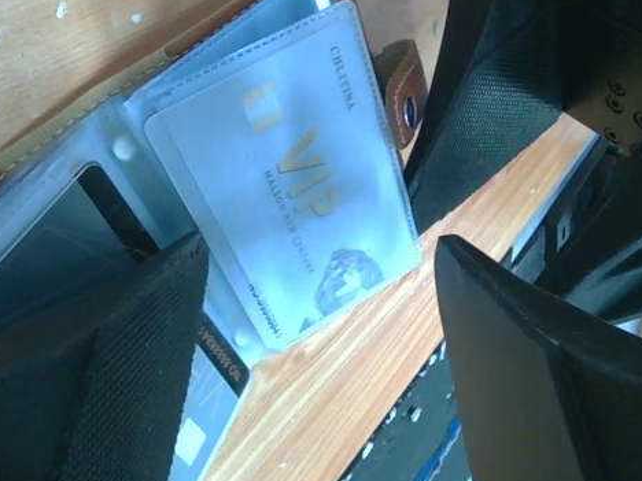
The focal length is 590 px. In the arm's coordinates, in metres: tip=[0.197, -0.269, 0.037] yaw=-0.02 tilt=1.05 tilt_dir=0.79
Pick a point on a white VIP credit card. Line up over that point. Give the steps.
White VIP credit card: at (270, 140)
Spot straight below the gripper: (281, 231)
Error right in the image ≈ -0.006 m
Error up in the image ≈ 0.025 m
Image right, in the arm's axes = (cos(yaw), sin(yaw)) = (cos(-0.02), sin(-0.02)) = (1.000, -0.020)
Image up, in the arm's axes = (-sin(yaw), cos(yaw)) = (0.020, 1.000)
Move = error right × image right + error up × image up = -0.006 × (1.000, -0.020) + 0.025 × (0.020, 1.000) = (-0.005, 0.025) m
New position = tip + move = (0.197, -0.269) + (-0.005, 0.025) = (0.192, -0.244) m
Distance to move = √((-0.005)² + 0.025²) = 0.025 m
Lined up already (within 0.02 m)? 0.025 ≥ 0.02, so no
